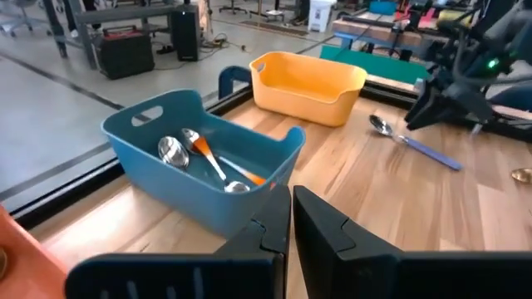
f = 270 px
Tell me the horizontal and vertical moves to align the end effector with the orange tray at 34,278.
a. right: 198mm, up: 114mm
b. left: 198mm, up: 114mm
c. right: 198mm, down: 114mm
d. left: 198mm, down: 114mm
d
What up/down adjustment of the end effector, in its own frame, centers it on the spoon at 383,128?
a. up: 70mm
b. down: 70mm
b
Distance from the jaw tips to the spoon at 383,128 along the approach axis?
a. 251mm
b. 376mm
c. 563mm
b
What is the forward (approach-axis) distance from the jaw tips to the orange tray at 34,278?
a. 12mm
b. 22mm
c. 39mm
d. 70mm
d
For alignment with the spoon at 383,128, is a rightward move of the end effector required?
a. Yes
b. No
a
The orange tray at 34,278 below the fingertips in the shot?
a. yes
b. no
a
